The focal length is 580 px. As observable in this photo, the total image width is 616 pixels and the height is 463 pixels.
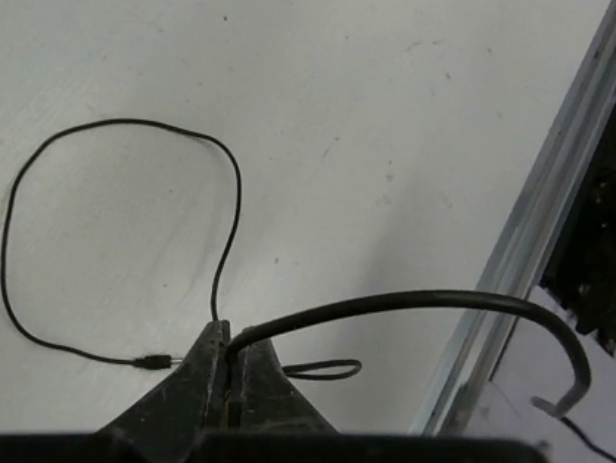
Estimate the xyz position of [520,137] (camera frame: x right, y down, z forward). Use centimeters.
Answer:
(17.0, -7.4, 48.5)

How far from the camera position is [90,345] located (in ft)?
0.986

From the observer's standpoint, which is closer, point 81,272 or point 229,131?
point 81,272

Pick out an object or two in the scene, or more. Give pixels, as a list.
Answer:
- cord (388, 304)

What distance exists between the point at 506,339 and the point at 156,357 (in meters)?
0.272

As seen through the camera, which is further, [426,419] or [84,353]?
[426,419]

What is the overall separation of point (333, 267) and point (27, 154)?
0.197 m

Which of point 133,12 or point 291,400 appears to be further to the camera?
point 133,12

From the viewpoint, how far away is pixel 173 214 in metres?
0.333

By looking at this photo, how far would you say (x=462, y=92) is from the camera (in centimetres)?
45.8

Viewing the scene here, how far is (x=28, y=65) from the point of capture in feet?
0.997

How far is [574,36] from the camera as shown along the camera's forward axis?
1.747ft

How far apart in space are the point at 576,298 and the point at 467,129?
0.169 m

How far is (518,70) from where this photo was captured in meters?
0.492

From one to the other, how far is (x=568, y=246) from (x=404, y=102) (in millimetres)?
188

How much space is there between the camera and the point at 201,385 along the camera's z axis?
0.097 meters

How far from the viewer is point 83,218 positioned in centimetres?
30.8

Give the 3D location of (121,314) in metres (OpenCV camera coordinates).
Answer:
(-0.103, 0.046, 0.311)
